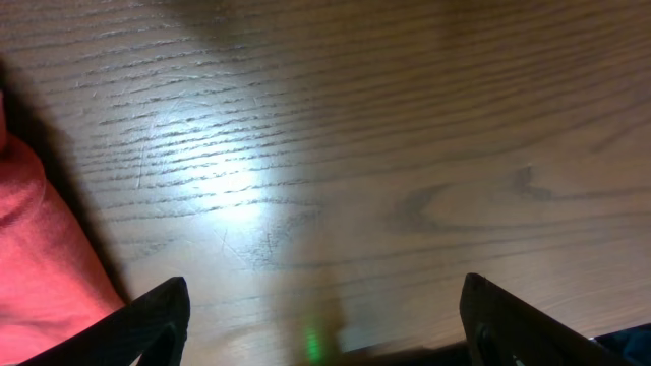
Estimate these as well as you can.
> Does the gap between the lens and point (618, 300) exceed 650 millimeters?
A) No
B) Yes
A
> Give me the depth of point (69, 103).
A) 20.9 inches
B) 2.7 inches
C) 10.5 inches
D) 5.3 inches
D
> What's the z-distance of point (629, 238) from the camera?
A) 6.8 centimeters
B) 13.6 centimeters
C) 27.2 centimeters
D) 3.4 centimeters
C
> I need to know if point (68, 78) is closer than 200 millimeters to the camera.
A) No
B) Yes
B
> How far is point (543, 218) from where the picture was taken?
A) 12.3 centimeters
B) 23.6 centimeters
B
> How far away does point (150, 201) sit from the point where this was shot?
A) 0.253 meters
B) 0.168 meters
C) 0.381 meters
B
